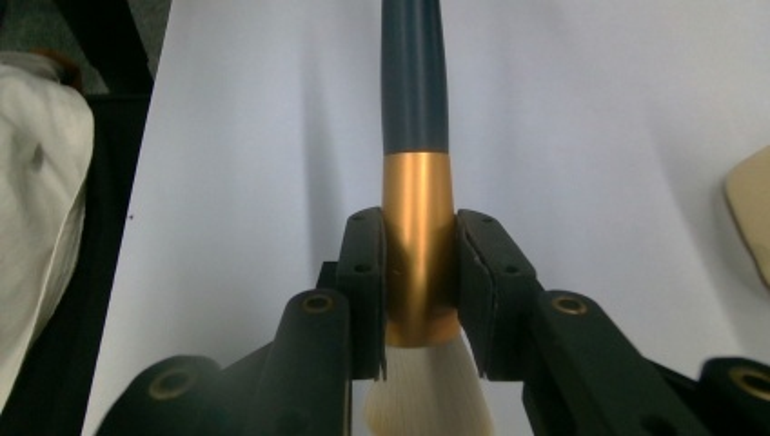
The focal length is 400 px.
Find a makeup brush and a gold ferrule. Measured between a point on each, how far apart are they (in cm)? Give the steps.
Makeup brush: pixel (425, 402), depth ≈ 7.6 cm
Gold ferrule: pixel (418, 208), depth ≈ 8.1 cm
Offset across the image ≈ 3.8 cm
Depth offset = 8.1 - 7.6 = 0.5 cm
Total distance = sqrt(offset across the image^2 + depth offset^2) = sqrt(3.8^2 + 0.5^2) = 3.8 cm
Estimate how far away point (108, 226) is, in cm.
27.4
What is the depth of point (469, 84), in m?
0.238
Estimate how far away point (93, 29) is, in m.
0.389
